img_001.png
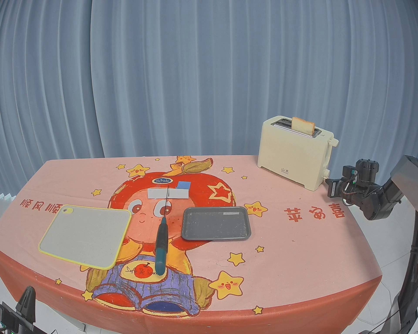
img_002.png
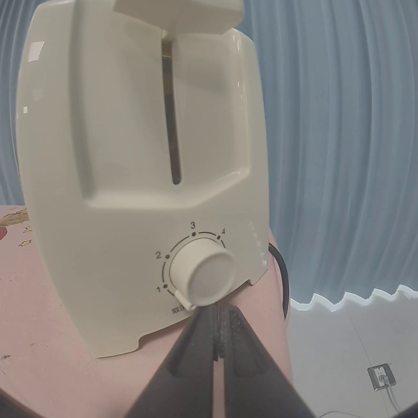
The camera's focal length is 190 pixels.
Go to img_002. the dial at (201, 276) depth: 8 centimeters.
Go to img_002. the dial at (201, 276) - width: 3 centimeters.
